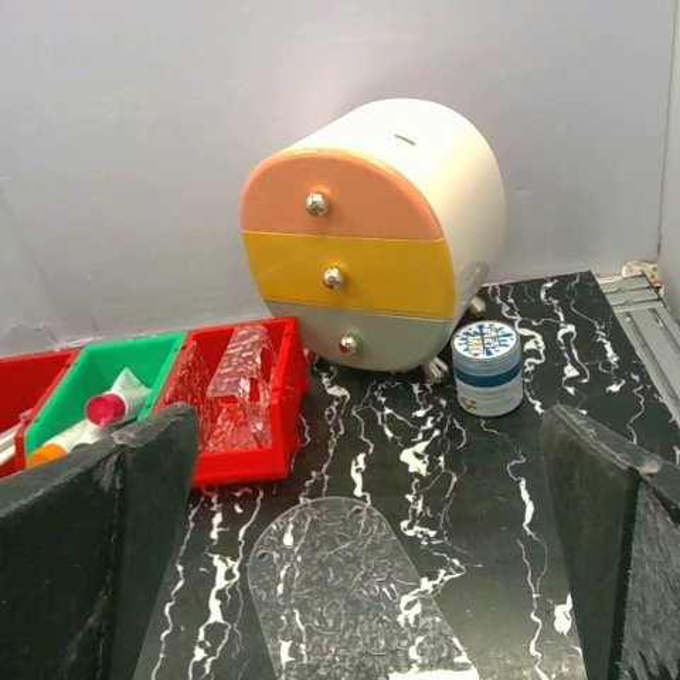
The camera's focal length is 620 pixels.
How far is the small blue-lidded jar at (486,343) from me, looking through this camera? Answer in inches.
22.4
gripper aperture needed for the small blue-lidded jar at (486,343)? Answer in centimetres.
6.1
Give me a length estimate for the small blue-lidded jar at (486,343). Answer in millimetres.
90
